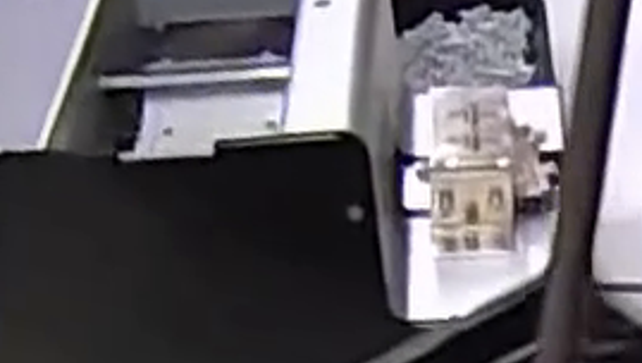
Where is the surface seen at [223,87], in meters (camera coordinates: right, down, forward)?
(-0.029, -0.028, 0.472)

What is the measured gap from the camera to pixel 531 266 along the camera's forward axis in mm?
466

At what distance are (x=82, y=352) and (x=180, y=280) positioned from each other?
39mm

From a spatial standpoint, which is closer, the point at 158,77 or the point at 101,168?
the point at 101,168

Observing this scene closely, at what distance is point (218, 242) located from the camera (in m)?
0.432

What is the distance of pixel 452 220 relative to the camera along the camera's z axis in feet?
1.562

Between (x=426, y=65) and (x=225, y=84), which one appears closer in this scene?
(x=225, y=84)

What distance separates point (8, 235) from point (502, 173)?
14.2 centimetres

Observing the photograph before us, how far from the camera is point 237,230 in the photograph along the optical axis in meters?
0.428

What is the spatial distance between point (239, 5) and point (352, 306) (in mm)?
128

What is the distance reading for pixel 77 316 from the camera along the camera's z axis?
45.1 cm

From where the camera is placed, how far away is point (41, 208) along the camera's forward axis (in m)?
0.429

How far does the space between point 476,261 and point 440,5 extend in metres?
0.216

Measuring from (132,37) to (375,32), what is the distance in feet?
0.262

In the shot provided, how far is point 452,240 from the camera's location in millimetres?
475

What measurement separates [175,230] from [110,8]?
0.118 m

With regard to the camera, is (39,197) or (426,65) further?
(426,65)

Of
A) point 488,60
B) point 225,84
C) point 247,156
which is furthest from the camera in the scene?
point 488,60

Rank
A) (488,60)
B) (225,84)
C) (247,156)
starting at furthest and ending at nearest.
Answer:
(488,60), (225,84), (247,156)

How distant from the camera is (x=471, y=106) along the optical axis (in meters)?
0.489

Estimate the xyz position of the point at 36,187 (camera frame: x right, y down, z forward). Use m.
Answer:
(-0.074, 0.002, 0.425)

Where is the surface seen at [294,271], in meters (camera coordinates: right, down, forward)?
(-0.007, 0.025, 0.436)

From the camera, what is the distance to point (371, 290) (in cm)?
43.7
